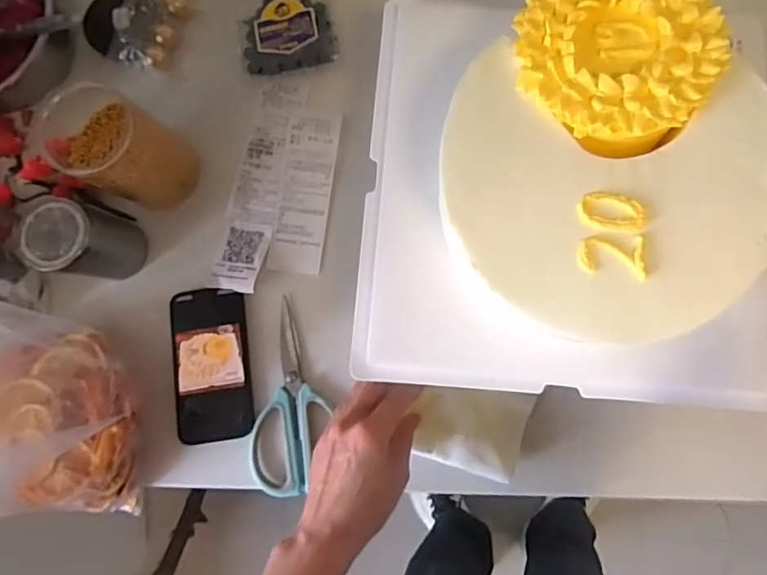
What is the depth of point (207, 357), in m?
0.54
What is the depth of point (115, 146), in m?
0.49
